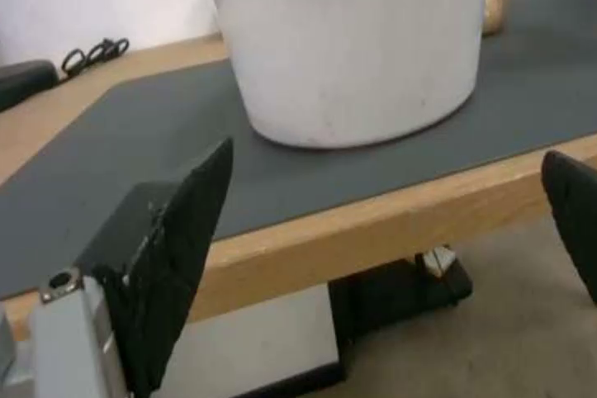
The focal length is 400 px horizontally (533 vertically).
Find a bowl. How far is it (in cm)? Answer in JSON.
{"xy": [355, 38], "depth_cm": 24.6}
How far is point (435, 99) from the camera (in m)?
0.28
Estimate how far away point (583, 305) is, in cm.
119.1
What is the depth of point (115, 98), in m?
0.48
